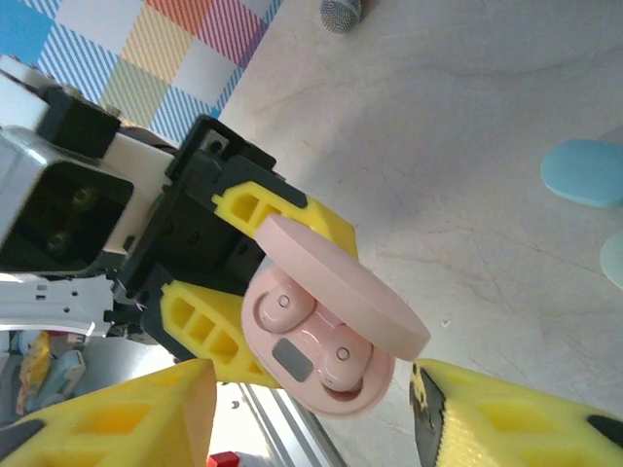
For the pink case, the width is 5.7 cm.
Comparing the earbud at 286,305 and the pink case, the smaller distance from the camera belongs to the pink case.
